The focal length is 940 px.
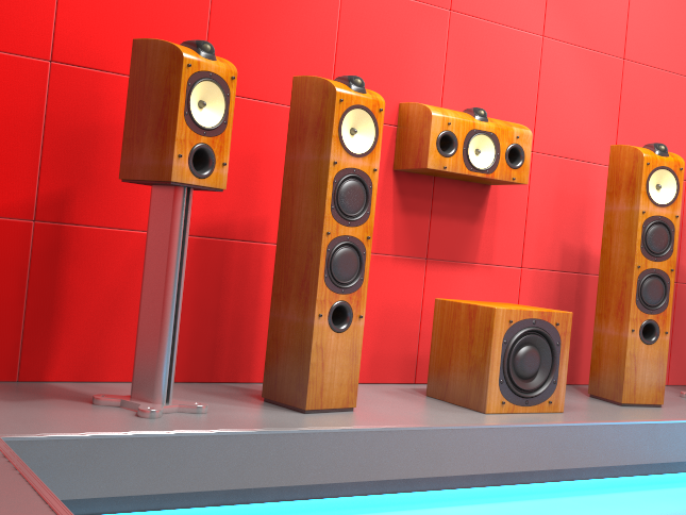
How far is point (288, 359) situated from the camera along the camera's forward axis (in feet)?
9.64

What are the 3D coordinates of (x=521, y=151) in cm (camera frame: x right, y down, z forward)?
(70, -42, 366)

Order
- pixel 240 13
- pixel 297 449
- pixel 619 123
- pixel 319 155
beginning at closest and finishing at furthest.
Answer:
pixel 297 449
pixel 319 155
pixel 240 13
pixel 619 123

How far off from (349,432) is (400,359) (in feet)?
3.46

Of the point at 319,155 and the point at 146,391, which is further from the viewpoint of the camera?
the point at 319,155

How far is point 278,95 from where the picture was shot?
3.38 meters

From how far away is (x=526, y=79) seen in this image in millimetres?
3958

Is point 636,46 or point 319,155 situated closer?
point 319,155

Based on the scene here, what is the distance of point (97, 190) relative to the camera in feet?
10.1

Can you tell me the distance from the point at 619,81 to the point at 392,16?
125cm

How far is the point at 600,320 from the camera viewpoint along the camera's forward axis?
12.5 feet

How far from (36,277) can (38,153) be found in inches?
15.1

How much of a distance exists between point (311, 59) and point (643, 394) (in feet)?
5.99

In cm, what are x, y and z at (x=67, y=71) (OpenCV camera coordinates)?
(-86, -58, 301)

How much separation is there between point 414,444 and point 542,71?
193 cm

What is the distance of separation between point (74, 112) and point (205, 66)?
0.60 m

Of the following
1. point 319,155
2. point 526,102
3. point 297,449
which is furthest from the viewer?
point 526,102

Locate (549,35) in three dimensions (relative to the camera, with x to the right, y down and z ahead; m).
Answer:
(0.89, -0.96, 4.01)

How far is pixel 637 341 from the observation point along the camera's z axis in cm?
364

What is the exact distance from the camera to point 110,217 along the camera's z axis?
10.2 ft

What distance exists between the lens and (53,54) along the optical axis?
9.81ft

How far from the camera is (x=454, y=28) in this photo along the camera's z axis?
3756mm

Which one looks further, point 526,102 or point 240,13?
point 526,102
